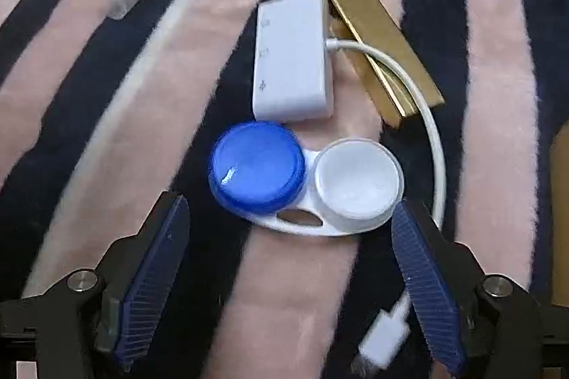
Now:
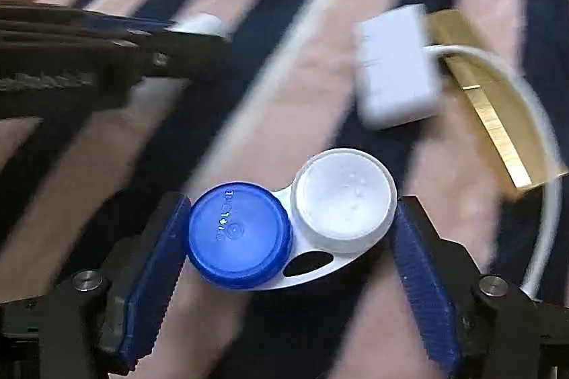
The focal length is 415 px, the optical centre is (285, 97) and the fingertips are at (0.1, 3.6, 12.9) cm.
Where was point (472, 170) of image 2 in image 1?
[354, 99]
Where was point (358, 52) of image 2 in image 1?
out of view
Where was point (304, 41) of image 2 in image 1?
out of view
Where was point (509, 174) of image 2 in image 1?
[394, 104]
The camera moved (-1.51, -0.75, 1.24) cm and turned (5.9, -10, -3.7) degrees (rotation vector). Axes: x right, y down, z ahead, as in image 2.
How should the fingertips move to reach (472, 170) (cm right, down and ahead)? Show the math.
In image 1: (354, 99)
Lens distortion: too large to triangulate
Depth: about 13.9 cm
Right of the camera: about 6.8 cm
Down from the camera: about 2.7 cm
From the fingertips = (right, down, depth) - fingertips = (6.8, 2.7, 13.9) - (0.1, 3.6, 12.9) = (6.7, -0.9, 1.0) cm
Between the fingers? no
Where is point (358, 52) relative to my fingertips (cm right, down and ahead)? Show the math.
In image 1: out of view, so can't triangulate
Depth: about 18.4 cm
Right of the camera = (x - centre x) * depth / focal length = (358 - 285) * 18.4 / 415 = 3.2 cm
Down from the camera = (y - centre y) * depth / focal length = (52 - 97) * 18.4 / 415 = -2.0 cm
From the fingertips = (right, down, depth) - fingertips = (3.2, -2.0, 18.4) - (0.1, 3.6, 12.9) = (3.1, -5.6, 5.5) cm
Between the fingers? no
